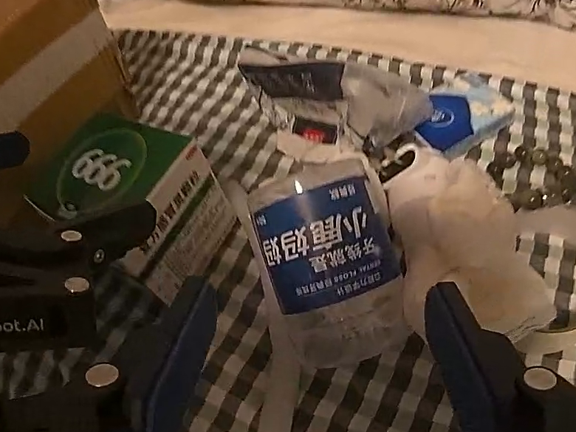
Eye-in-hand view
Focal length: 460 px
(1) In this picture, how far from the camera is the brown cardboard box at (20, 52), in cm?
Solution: 23.9 centimetres.
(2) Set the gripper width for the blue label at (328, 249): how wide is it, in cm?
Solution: 5.4 centimetres.
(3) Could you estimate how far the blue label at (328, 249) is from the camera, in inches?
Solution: 7.5 inches.
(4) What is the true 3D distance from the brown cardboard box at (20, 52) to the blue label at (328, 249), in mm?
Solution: 229 millimetres.
